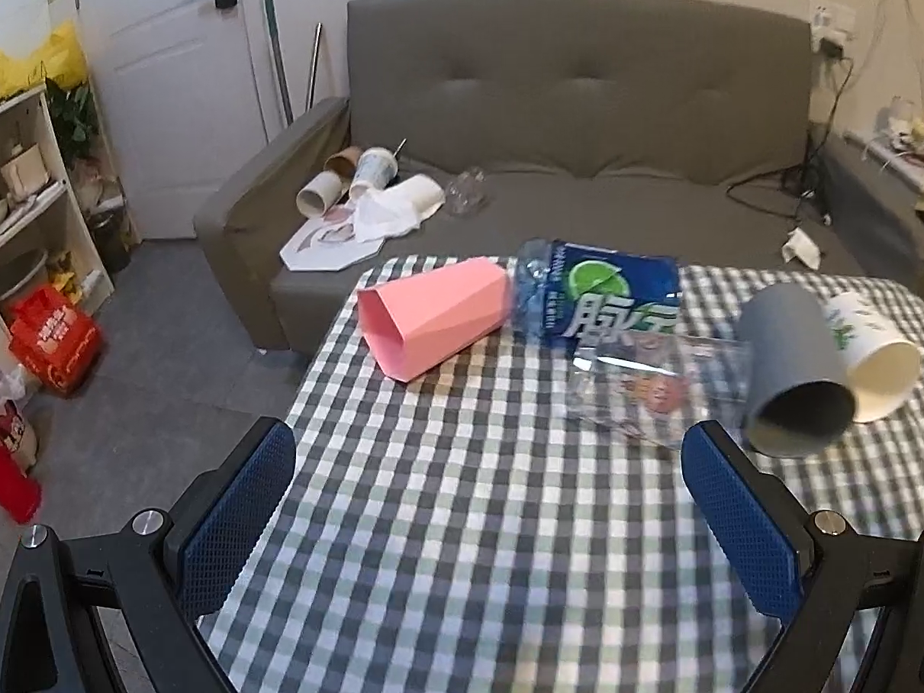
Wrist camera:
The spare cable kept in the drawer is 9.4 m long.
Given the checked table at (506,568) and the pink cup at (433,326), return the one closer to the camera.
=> The checked table
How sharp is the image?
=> Slightly soft and blurry
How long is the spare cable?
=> The spare cable is 9.4 m long.
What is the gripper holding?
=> The gripper isn't holding anything.
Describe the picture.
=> A gripper faces a table with a checked cloth holding a pink container, a bottle, a clear plastic item and cups, with a grey sofa behind it.
